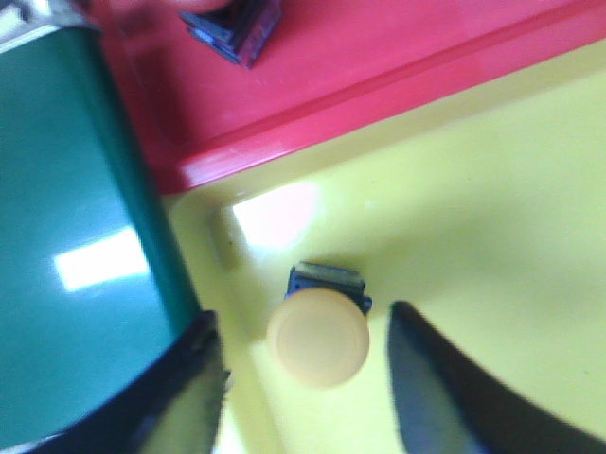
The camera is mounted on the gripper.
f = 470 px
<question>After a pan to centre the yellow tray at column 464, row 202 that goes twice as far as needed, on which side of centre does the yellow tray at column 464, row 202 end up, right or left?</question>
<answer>left</answer>
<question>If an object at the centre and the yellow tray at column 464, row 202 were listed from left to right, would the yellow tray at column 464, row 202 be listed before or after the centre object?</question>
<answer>after</answer>
